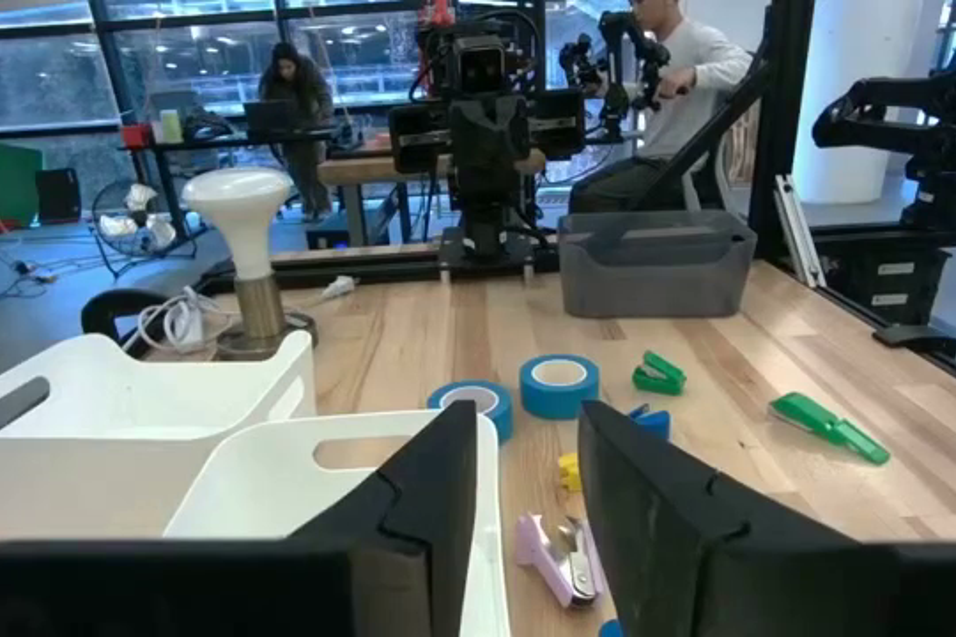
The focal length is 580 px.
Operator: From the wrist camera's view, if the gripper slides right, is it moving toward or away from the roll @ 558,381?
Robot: toward
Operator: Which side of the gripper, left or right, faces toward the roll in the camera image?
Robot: right
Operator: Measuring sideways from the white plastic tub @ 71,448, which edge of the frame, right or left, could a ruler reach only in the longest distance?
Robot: right
